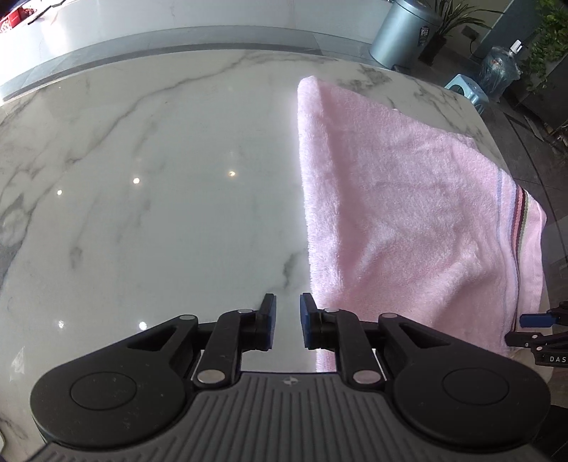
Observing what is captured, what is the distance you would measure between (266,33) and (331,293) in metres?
1.217

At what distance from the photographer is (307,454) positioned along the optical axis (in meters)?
0.037

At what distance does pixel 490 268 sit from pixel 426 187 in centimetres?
12.0

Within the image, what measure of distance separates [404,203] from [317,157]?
0.092 meters

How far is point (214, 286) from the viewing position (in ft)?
0.604

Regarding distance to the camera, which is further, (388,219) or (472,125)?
(472,125)

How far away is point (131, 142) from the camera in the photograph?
8.20 inches

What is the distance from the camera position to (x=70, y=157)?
0.187m

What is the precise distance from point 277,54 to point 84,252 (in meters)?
0.324

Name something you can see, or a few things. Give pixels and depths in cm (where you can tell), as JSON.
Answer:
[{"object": "pink towel", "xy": [401, 199], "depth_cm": 23.3}, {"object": "white marble table", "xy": [159, 184], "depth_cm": 20.1}, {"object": "water bottle", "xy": [500, 67]}, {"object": "grey bin", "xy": [404, 32], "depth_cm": 82.4}]

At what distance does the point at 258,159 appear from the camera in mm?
229

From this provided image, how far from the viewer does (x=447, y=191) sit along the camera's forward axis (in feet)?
0.828

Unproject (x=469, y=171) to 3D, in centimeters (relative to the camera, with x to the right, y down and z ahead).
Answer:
(23.2, -8.5, 27.7)

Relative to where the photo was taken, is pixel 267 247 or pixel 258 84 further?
pixel 258 84

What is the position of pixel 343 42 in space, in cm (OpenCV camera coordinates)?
(26.5, -96.2, 103.3)

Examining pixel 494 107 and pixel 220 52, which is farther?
pixel 494 107

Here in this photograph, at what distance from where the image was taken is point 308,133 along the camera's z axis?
0.233 metres

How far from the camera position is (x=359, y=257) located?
20.2 centimetres
